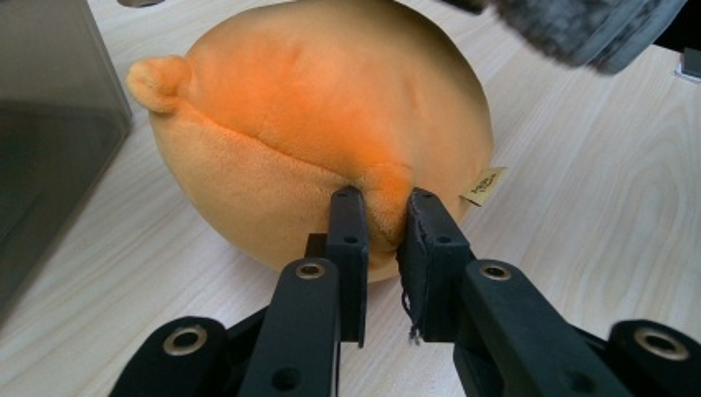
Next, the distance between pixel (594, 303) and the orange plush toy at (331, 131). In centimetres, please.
16.2 cm.
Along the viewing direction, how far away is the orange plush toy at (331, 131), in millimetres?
109 mm.
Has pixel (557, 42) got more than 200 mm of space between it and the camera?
No.
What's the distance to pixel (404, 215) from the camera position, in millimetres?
100 mm.
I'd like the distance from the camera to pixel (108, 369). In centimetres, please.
15.0 cm.
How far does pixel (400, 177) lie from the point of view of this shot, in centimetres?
10.0 cm.
